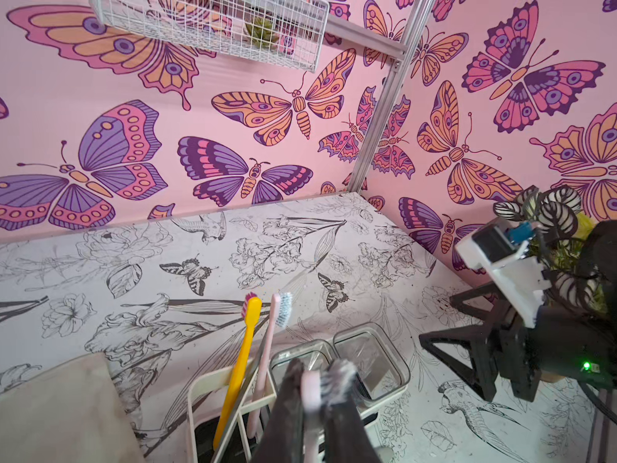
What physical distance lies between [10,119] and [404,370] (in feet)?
2.007

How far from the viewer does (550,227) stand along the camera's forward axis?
0.397 metres

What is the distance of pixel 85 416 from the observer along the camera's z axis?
0.276 m

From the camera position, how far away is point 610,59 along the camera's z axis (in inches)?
17.14

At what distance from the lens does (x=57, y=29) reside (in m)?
0.354

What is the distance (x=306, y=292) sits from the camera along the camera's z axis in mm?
496

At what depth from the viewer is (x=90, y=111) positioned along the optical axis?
0.418 metres

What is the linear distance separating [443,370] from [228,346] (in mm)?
357

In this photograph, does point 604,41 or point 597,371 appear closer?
point 597,371

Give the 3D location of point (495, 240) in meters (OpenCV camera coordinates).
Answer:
(0.179, 0.008, 0.242)

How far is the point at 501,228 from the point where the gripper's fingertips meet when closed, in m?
0.238

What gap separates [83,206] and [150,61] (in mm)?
269

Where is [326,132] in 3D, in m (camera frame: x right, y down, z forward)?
(0.051, -0.262, 0.726)

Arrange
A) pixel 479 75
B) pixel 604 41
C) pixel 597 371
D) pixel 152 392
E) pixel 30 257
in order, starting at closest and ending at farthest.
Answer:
pixel 597 371, pixel 152 392, pixel 30 257, pixel 604 41, pixel 479 75

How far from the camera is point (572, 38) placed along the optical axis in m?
0.465

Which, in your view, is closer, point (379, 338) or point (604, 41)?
point (379, 338)

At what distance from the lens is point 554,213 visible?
1.291 ft

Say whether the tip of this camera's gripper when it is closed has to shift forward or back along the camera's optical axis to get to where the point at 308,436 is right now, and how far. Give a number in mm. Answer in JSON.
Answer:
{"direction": "back", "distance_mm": 19}

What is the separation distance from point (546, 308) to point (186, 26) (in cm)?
60.2

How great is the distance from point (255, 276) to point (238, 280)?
34mm

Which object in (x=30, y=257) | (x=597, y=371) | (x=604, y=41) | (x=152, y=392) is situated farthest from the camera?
(x=604, y=41)

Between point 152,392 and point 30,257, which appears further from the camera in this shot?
point 30,257

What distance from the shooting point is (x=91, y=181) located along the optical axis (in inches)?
18.44

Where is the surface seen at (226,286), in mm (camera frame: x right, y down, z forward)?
(-142, 90, 460)

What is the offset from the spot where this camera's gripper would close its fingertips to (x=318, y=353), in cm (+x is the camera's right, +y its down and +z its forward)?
(0.9, 8.2, 20.5)

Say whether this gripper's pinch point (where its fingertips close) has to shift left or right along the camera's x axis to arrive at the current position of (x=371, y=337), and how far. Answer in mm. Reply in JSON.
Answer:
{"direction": "right", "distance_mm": 79}

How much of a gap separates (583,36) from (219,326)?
795 millimetres
